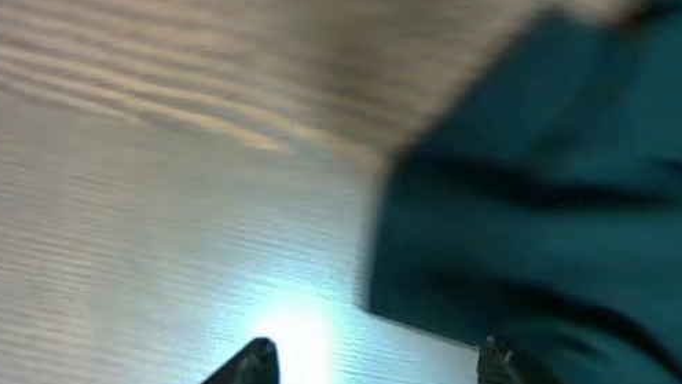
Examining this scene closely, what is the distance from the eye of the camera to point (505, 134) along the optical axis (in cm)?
24.2

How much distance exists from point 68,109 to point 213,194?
0.086m

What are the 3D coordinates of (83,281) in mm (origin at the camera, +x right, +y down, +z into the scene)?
(-137, 48, 248)

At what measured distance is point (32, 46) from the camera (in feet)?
0.799

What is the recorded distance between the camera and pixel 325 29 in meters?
0.242

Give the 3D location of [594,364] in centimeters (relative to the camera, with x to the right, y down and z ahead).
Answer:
(14.8, 10.0, 24.5)

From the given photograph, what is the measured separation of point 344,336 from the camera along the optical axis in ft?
0.815

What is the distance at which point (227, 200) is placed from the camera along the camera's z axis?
0.807 ft

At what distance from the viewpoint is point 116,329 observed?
0.249m

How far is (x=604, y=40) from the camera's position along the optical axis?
23.9cm

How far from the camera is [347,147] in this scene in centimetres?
24.4

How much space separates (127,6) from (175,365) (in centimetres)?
19.2

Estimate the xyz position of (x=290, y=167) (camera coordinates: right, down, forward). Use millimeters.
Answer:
(-26, -13, 245)

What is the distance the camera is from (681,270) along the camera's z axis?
0.791ft

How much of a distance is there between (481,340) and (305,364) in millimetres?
100

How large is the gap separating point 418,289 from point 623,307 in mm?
121

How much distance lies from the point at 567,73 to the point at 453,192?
0.303 feet

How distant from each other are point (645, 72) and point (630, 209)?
0.078 meters
